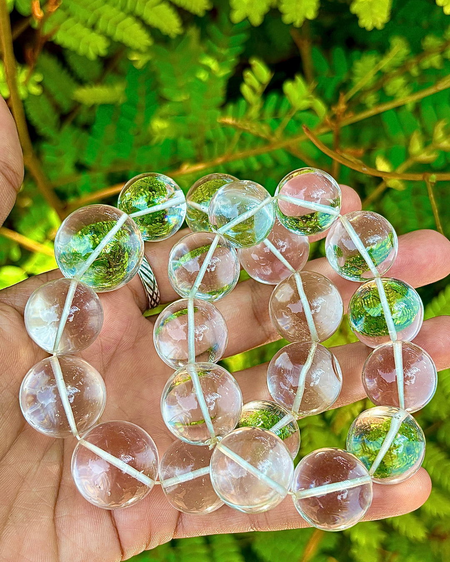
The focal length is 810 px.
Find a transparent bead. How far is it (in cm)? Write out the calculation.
Position in the image: (256, 478)
Edge pixels: (244, 427), (258, 512)
Span in the image = sqrt((258 - 244)^2 + (512 - 427)^2) = 86 px
True span ≈ 2.1 cm
Depth = focal length * true span / span in the image = 810 * 2.1 / 86 = 19.8 cm
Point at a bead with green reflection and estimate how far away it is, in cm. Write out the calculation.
Position in the image: (88, 240)
Edge pixels: (60, 227), (138, 267)
Span in the image = sqrt((138 - 60)^2 + (267 - 227)^2) = 88 px
True span ≈ 2.3 cm
Depth = focal length * true span / span in the image = 810 * 2.3 / 88 = 21.2 cm
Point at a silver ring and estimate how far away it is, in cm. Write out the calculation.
Position in the image: (149, 284)
Edge pixels: (144, 255), (154, 308)
Span in the image = sqrt((154 - 144)^2 + (308 - 255)^2) = 54 px
True span ≈ 1.6 cm
Depth = focal length * true span / span in the image = 810 * 1.6 / 54 = 24.0 cm
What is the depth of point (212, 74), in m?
0.254
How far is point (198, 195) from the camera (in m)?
0.233
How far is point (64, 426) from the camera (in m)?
0.208
